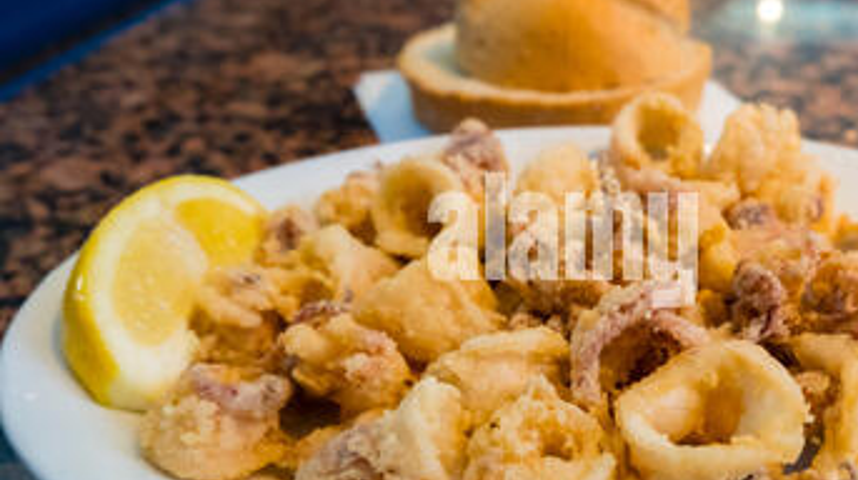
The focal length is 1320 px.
Input: The white napkin is how far from the camera?
Output: 21.9 inches
Input: The lemon wedge is how far from the camera?
Output: 14.2 inches
Input: The fried calamari ring at [711, 421] is how far from the camera?
Output: 12.8 inches
